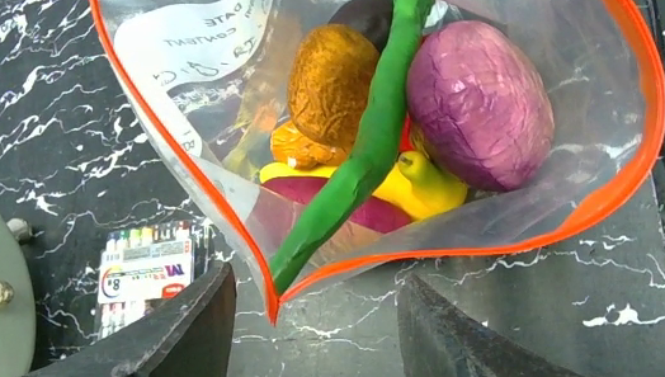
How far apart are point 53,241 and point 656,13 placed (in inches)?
19.20

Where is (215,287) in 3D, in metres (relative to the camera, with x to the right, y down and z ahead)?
(-0.029, 0.024, 0.132)

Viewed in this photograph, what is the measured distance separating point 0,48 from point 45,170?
0.18m

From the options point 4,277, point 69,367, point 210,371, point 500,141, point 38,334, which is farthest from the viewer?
point 38,334

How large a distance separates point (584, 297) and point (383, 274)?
4.57 inches

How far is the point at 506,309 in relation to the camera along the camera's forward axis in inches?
12.19

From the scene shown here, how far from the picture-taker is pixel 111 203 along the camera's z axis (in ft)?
1.52

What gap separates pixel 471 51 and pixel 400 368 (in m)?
0.19

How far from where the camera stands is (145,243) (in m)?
0.43

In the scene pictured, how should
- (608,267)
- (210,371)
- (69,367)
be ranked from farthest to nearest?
(608,267) > (210,371) > (69,367)

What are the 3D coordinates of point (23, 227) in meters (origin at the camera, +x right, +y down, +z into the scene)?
(-0.280, 0.036, 0.487)

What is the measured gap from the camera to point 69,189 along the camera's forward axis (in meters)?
0.49

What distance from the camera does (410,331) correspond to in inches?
5.23

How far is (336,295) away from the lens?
14.01 inches

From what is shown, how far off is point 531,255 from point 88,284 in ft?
1.15

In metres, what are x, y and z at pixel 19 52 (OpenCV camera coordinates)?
(-0.332, -0.144, 0.579)

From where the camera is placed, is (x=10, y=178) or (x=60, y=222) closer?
(x=60, y=222)

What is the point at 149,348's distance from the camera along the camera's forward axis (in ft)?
0.30

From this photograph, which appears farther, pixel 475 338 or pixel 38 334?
pixel 38 334

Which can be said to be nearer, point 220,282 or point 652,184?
point 220,282

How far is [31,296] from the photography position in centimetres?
44.6

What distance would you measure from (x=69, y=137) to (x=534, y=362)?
513 millimetres

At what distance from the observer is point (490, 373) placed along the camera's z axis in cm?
7.9
